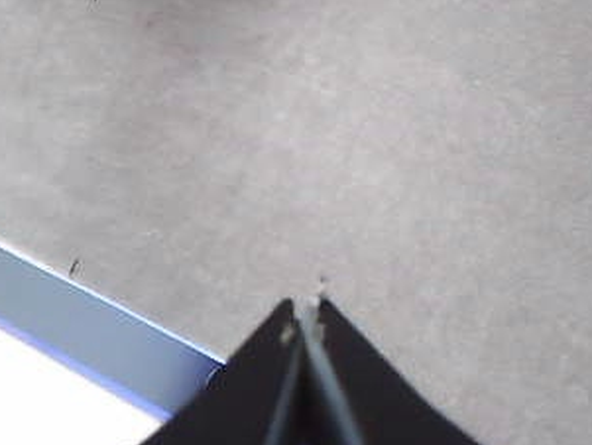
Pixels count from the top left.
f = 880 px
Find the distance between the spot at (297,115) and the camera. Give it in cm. 45.1 centimetres
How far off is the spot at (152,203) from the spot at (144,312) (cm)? 5.7 centimetres
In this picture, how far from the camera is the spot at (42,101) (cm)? 51.0 centimetres
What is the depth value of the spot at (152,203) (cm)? 47.3 centimetres
